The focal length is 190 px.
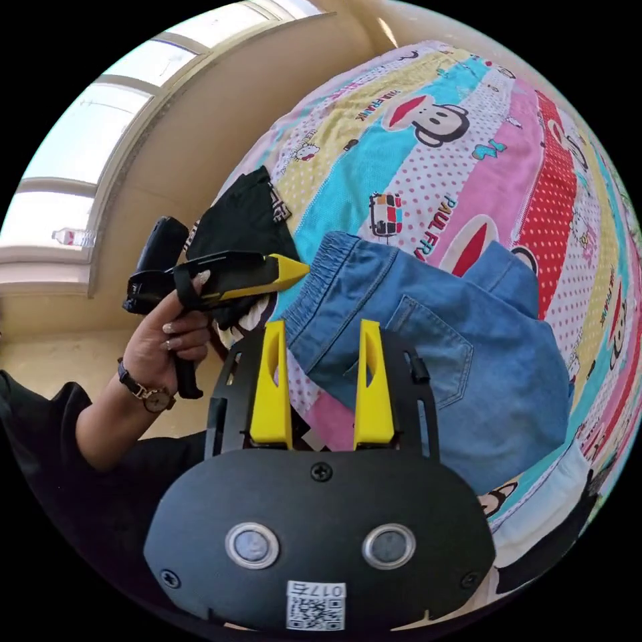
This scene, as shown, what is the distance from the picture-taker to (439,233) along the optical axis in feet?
0.749

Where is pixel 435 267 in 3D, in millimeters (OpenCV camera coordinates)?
(173, -91, 234)

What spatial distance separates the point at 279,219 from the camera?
12.79 inches

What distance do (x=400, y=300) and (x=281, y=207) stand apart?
286mm

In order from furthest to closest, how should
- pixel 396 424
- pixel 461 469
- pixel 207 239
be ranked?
pixel 207 239, pixel 461 469, pixel 396 424

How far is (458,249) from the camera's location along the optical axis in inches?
8.58

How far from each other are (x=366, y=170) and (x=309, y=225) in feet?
0.490

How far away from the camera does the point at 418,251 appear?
24.3 centimetres

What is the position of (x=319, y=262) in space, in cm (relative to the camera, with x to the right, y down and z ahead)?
(0.3, -10.4, 28.2)

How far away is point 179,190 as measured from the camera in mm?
570

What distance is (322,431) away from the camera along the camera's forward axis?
0.311m

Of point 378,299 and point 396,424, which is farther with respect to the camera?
point 378,299

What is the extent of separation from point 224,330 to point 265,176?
368 mm

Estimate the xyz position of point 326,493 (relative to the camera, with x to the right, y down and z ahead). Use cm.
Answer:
(0.3, 4.5, 4.0)

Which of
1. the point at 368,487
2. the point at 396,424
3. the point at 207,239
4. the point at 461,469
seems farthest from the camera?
the point at 207,239

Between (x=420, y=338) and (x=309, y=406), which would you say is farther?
(x=309, y=406)

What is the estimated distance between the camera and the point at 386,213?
0.838 feet

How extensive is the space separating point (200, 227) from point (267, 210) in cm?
22.0

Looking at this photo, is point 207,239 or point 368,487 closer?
point 368,487

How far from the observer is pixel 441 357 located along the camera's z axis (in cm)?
22.1

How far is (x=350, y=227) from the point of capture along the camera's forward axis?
277 mm

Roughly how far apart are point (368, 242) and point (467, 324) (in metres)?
0.178

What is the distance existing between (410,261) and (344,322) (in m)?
0.127
